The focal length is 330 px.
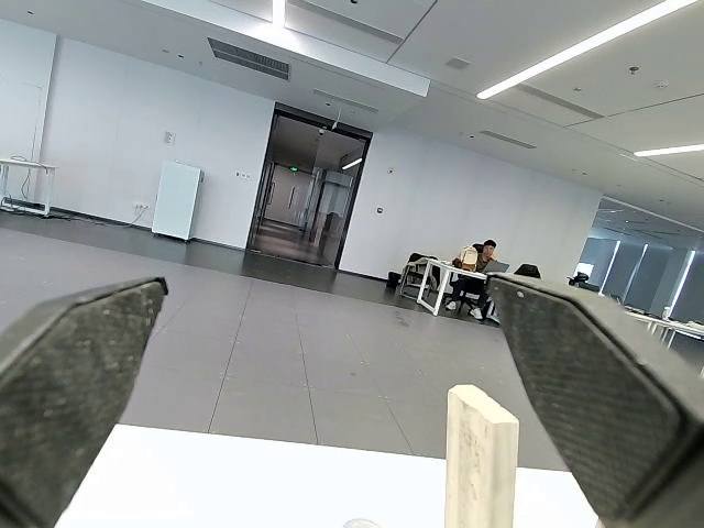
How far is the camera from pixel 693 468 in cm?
4.3

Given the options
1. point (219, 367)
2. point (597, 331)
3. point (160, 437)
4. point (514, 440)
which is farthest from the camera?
point (219, 367)

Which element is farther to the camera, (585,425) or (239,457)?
(239,457)

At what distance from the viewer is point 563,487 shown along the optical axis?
504mm

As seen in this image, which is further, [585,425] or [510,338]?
[510,338]

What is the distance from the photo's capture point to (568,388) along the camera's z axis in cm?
6.5

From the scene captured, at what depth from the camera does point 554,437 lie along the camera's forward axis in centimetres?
7.0

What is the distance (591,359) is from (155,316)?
98mm

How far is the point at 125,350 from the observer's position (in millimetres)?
77

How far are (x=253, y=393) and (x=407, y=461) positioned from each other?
5.082 ft

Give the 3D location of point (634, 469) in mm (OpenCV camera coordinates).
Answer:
(45, 30, 51)

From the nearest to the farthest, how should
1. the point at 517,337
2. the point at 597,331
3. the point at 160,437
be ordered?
the point at 597,331, the point at 517,337, the point at 160,437

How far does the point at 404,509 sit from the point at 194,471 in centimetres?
24.3

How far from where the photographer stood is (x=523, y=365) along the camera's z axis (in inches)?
3.15

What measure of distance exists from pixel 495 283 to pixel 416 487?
0.438 metres

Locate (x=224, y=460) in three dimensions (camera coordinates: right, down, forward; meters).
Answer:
(-0.139, 0.219, 0.392)

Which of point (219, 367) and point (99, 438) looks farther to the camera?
point (219, 367)

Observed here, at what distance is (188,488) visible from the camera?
0.345m

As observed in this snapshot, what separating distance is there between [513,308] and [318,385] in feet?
6.984

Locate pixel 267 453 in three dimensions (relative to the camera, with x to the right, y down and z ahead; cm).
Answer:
(-9.4, 22.5, 41.6)

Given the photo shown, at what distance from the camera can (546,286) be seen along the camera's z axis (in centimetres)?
7.2

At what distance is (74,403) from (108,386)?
0.011m

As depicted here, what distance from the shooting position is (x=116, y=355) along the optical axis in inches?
2.90
